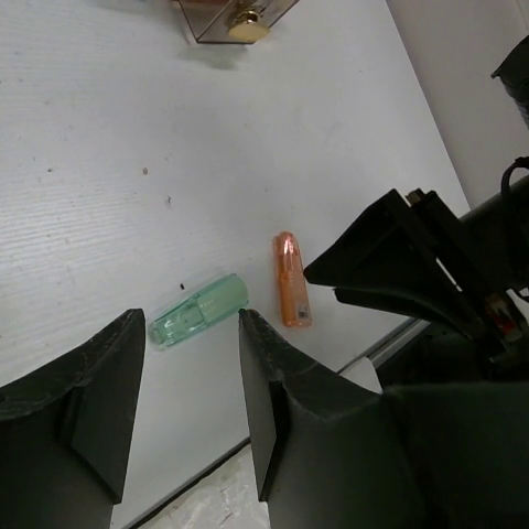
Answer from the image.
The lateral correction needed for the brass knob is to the right.
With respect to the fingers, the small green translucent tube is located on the right.
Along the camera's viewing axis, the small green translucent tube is 30.7 cm out.
